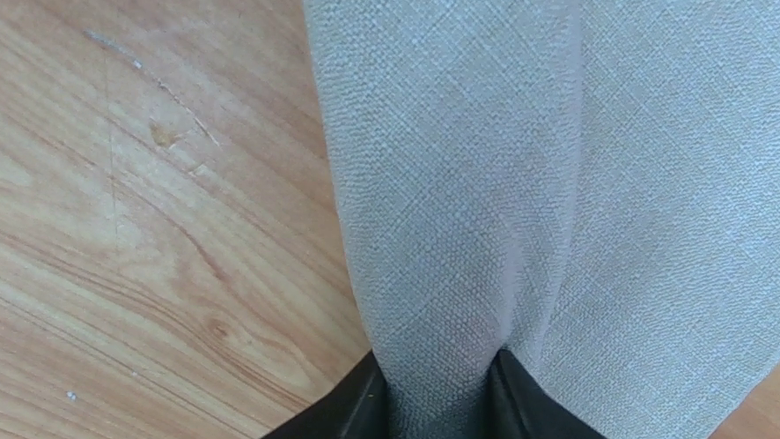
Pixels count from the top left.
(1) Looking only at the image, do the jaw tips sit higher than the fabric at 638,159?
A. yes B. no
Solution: B
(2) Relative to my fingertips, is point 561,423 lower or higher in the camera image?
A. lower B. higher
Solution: A
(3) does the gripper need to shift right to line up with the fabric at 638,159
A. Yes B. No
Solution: A
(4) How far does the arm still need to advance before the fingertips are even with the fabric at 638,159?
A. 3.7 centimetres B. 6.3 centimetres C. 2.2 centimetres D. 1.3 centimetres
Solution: A
